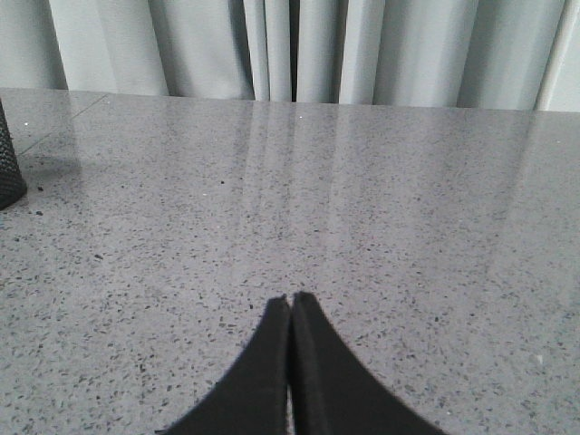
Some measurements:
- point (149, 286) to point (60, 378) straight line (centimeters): 6.3
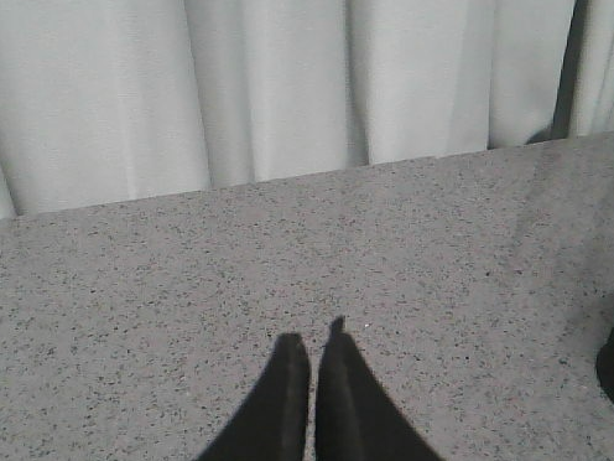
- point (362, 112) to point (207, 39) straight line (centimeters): 15.9
